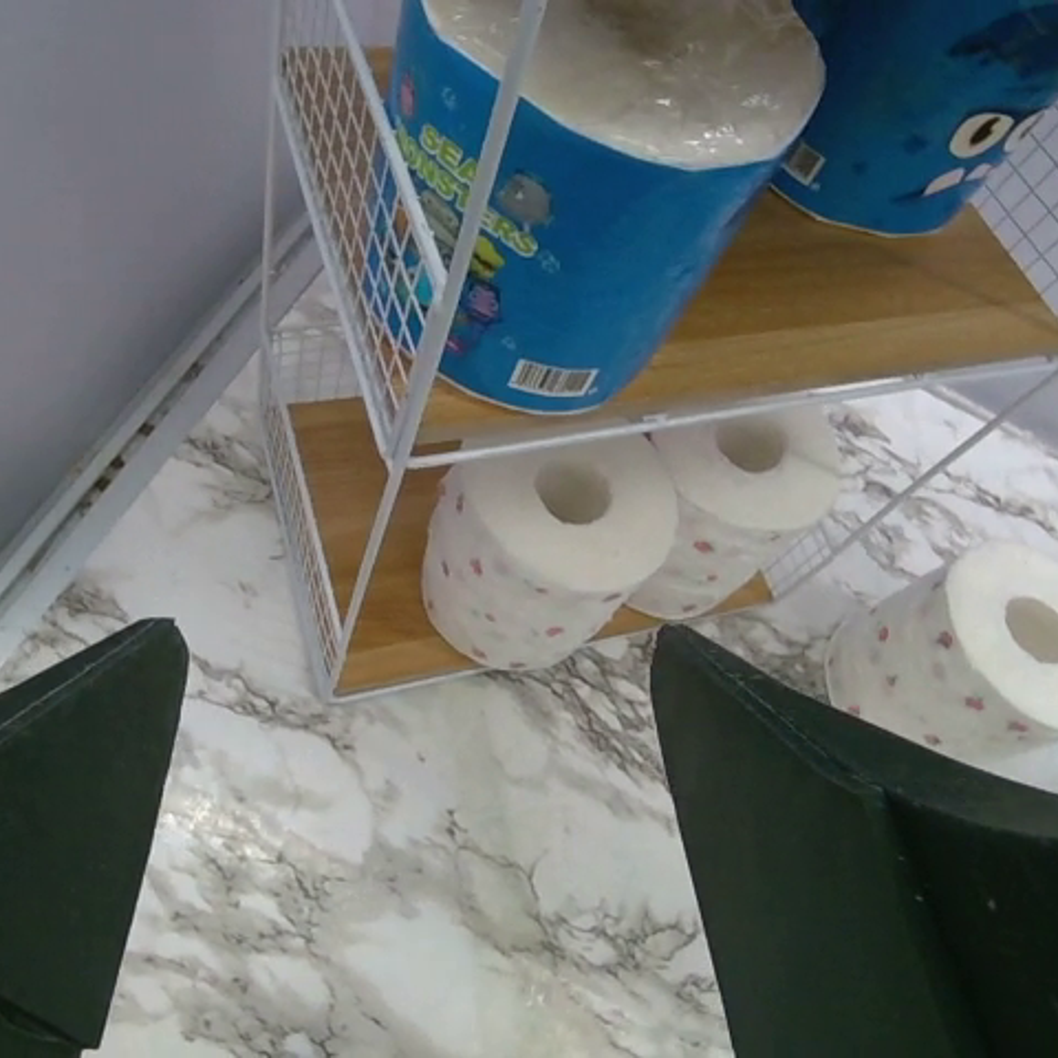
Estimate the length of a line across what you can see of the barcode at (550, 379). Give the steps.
Physical span ≈ 2.5 cm
Edge pixels: (513, 374), (591, 385)
Span in pixels = sqrt((591 - 513)^2 + (385 - 374)^2) = 79 px
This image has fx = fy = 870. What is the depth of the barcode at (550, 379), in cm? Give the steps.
Depth = focal length * physical span / span in pixels = 870 * 2.5 / 79 = 27.5 cm
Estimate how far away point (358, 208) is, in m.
0.28
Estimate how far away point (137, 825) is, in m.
0.13
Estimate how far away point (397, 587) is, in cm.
50.6
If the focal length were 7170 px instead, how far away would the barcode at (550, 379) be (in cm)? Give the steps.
Depth = focal length * physical span / span in pixels = 7170 * 2.5 / 79 = 226.9 cm
